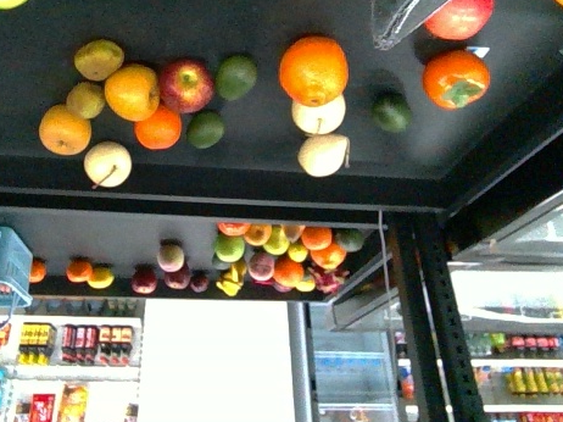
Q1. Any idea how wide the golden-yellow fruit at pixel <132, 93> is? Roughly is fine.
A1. 82 millimetres.

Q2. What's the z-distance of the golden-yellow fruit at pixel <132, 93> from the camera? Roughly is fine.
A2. 714 millimetres.

